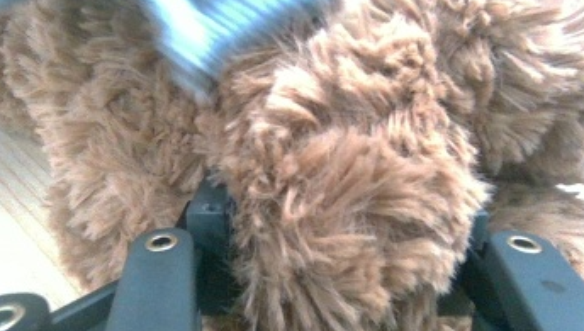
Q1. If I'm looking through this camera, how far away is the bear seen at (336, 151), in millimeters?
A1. Close to 73 mm.

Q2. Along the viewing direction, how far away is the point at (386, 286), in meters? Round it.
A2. Depth: 0.07 m.

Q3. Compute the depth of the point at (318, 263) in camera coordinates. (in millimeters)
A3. Approximately 70 mm.

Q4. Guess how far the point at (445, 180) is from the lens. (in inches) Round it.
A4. Approximately 3 in.

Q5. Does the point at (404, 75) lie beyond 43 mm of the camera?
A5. yes

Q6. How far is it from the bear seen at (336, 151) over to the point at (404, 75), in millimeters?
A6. approx 20 mm

